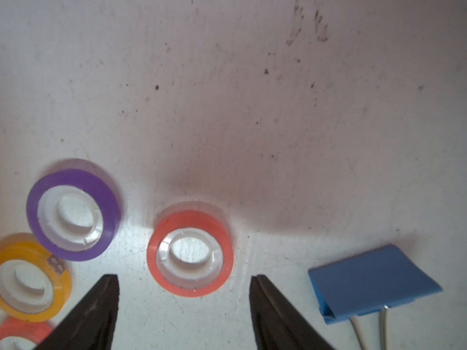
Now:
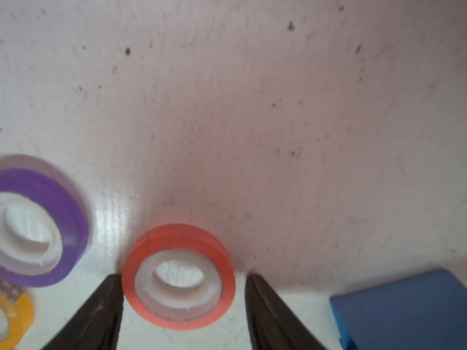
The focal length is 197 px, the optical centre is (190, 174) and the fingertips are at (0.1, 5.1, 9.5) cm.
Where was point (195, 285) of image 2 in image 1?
[202, 260]
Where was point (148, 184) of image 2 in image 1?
[167, 180]
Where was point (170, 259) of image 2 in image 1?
[184, 237]
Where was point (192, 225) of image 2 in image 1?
[200, 210]
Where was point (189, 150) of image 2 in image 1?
[198, 155]
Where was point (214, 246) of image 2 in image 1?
[217, 226]
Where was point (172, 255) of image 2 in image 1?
[185, 234]
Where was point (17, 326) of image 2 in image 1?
[60, 296]
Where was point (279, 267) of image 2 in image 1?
[267, 244]
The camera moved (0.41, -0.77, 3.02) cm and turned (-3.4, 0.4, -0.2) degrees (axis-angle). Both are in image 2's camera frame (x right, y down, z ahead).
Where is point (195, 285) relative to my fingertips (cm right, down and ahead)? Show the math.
Same point in image 1: (202, 260)
Lens distortion: small
Corrected for the turn = (202, 260) rotated by (3.4, -0.4, 0.2) degrees = (200, 246)
Shift in y = 246 − 285 = -39 px
Pixels from centre = 246 − 174 = 72 px
Depth = (focal length × move down − pixels from centre × move ahead) ÷ shift = (197 × (-0.77) − 72 × 3.02) ÷ (-39) = (-151.69 − 217.44) ÷ (-39) = -369.13 ÷ (-39) = 9.5 cm
Right of the camera ≈ 0.3 cm
Down from the camera ≈ 4.9 cm
From the fingertips = (right, down, depth) − fingertips = (0.3, 4.9, 9.5) − (0.1, 5.1, 9.5) = (0.2, -0.2, 0.0) cm
If I closed now, would that point be between the fingertips? yes
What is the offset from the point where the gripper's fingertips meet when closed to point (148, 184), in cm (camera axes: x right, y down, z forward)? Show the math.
Same point in image 1: (167, 180)
Lens distortion: small
Corrected for the turn = (167, 180) rotated by (3.4, -0.4, 0.2) degrees = (166, 168)
Shift in x = 166 − 148 = 18 px
Pixels from centre = 166 − 190 = -24 px
Depth = (focal length × move right − pixels from centre × move ahead) ÷ shift = (197 × 0.41 − (-24) × 3.02) ÷ 18 = (80.77 − (-72.48)) ÷ 18 = 153.25 ÷ 18 = 8.5 cm
Right of the camera = (x − centre x) × depth ÷ focal length = (148 − 190) × 8.5 ÷ 197 = -1.8 cm
Down from the camera = (y − centre y) × depth ÷ focal length = (184 − 174) × 8.5 ÷ 197 = 0.4 cm
From the fingertips = (right, down, depth) − fingertips = (-1.8, 0.4, 8.5) − (0.1, 5.1, 9.5) = (-1.9, -4.7, -1.0) cm
If I closed now, would that point be between the fingertips? no
